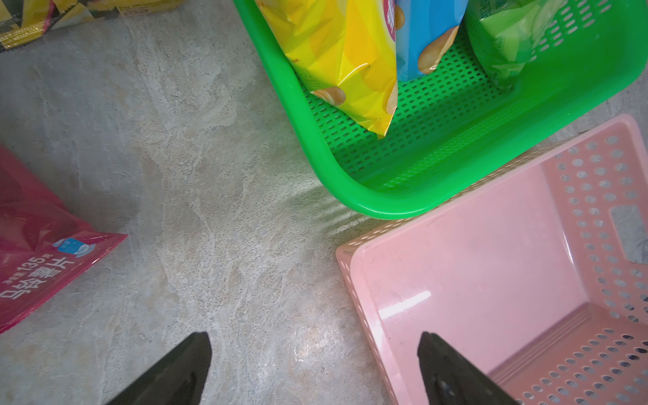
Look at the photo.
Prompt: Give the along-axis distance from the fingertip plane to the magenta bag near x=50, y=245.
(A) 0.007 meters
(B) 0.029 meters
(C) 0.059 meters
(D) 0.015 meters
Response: (C) 0.059 meters

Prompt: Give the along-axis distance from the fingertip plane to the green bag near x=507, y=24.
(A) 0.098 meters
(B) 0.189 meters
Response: (B) 0.189 meters

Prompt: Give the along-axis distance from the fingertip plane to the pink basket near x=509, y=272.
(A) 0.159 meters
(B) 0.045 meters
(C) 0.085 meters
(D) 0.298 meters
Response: (A) 0.159 meters

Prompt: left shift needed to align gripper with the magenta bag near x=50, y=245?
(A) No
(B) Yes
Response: (B) Yes

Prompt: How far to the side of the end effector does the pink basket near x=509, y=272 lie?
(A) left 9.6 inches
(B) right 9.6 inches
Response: (B) right 9.6 inches

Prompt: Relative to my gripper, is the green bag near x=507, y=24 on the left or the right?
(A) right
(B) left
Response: (A) right

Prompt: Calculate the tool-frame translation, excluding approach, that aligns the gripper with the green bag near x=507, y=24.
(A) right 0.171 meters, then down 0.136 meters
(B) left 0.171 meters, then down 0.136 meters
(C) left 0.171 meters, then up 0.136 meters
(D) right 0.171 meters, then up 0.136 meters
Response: (D) right 0.171 meters, then up 0.136 meters

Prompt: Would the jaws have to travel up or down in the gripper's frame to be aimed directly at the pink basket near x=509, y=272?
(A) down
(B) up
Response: (A) down

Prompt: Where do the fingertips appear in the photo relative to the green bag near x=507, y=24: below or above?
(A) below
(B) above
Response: (A) below

